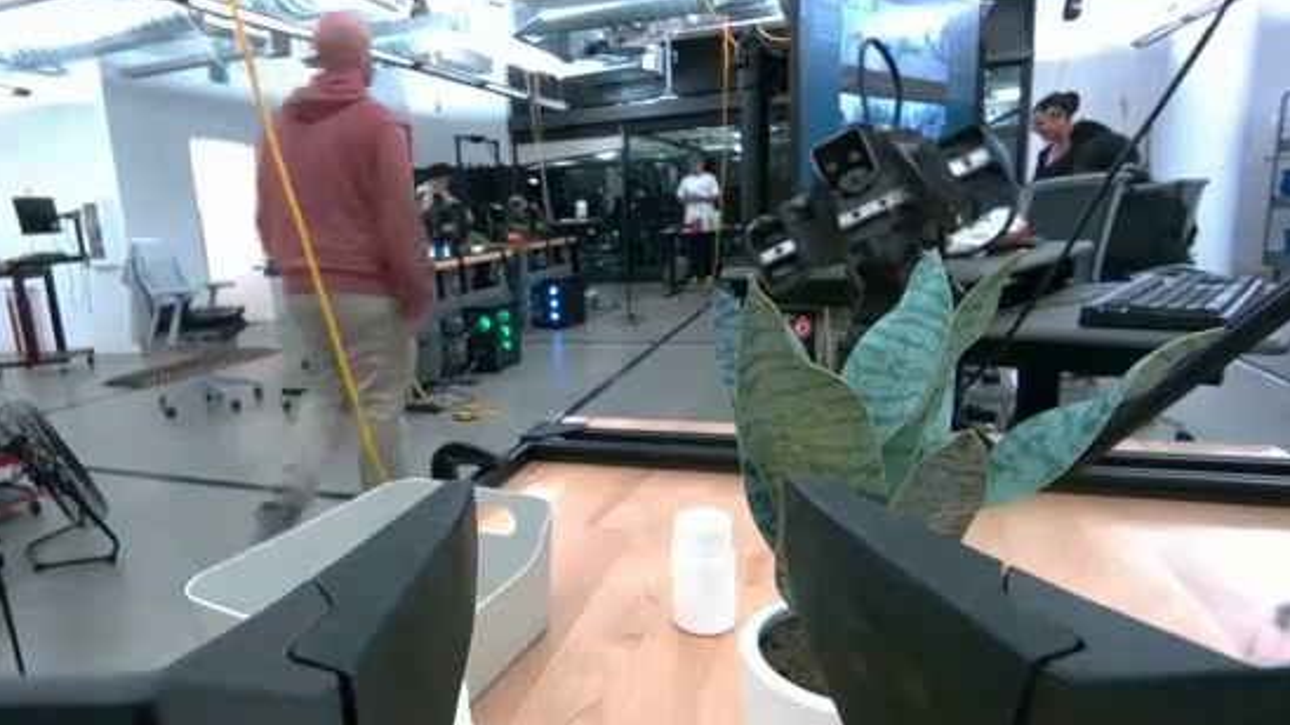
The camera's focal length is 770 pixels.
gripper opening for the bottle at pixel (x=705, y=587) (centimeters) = 4.0
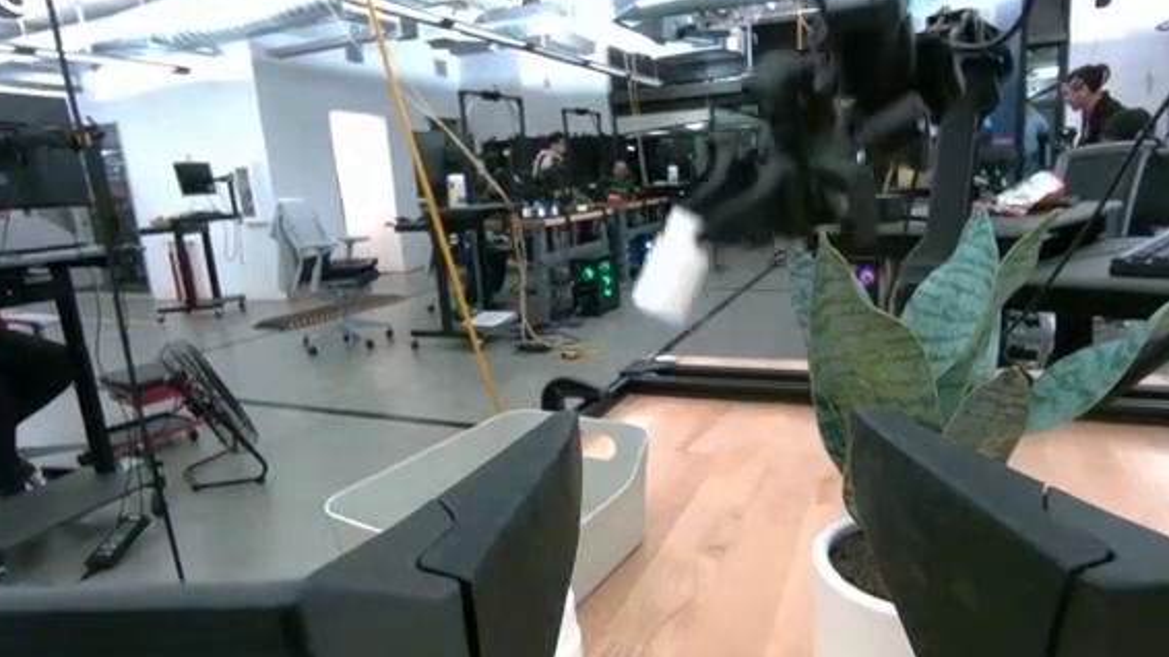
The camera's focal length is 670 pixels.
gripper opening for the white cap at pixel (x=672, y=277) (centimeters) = 4.0
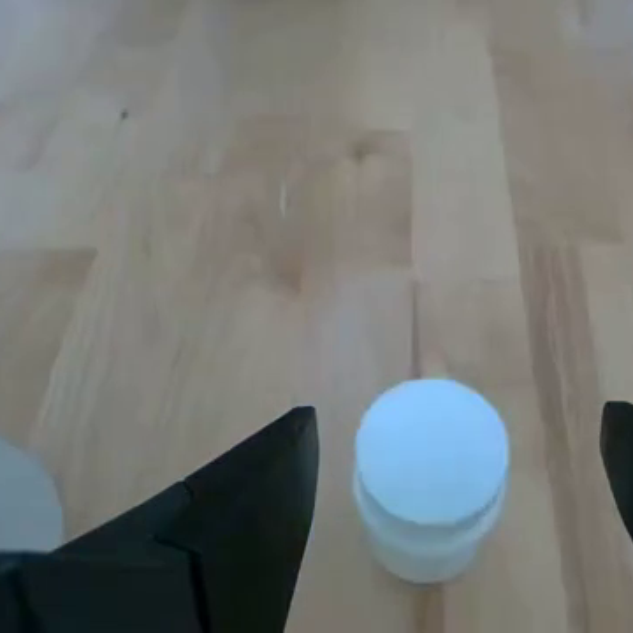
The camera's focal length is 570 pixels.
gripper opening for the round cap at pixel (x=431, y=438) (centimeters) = 3.4
